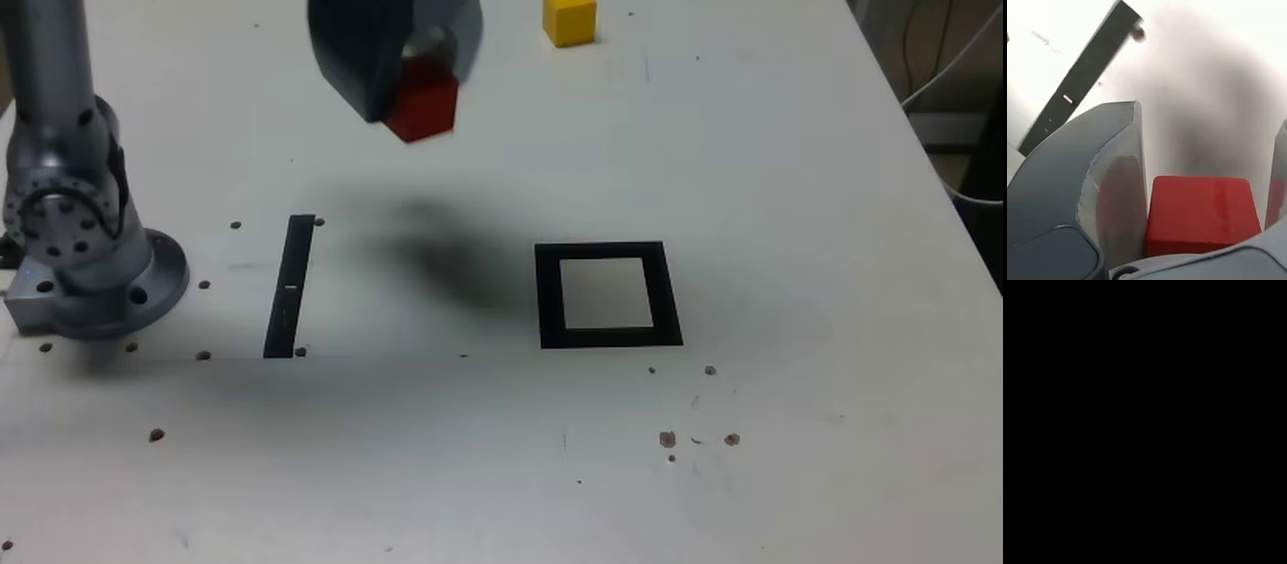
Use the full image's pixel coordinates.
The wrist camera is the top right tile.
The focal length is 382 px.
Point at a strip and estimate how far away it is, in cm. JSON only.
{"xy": [1085, 73], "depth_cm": 26.9}
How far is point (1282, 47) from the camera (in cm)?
22.9
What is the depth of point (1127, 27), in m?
0.248
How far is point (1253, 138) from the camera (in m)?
0.256
